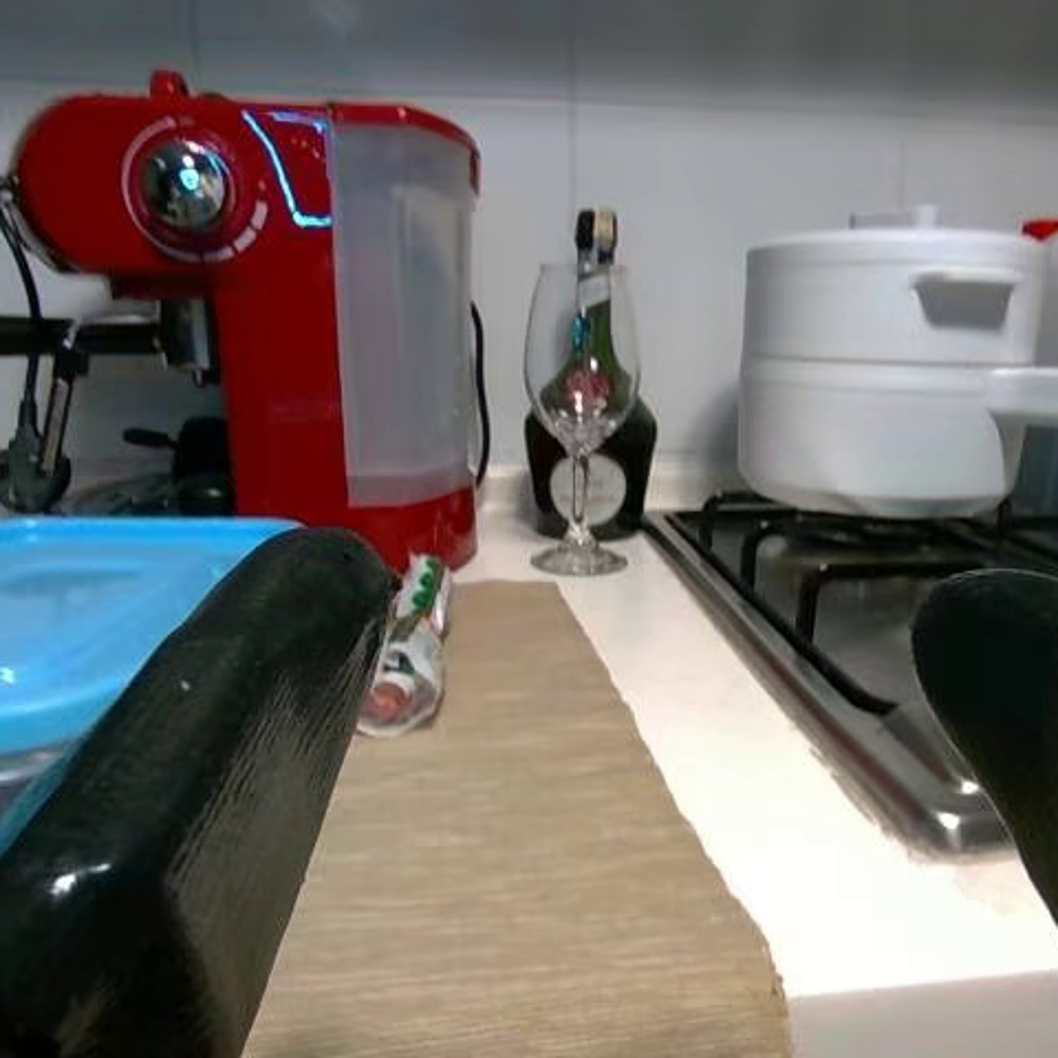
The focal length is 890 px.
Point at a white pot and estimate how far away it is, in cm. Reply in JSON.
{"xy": [891, 391], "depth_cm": 51.2}
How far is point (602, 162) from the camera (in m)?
0.70
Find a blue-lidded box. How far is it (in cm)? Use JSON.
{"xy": [25, 622], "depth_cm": 22.7}
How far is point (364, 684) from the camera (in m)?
0.10
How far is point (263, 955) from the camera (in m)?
0.07
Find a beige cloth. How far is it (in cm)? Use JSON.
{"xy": [514, 893], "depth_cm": 24.2}
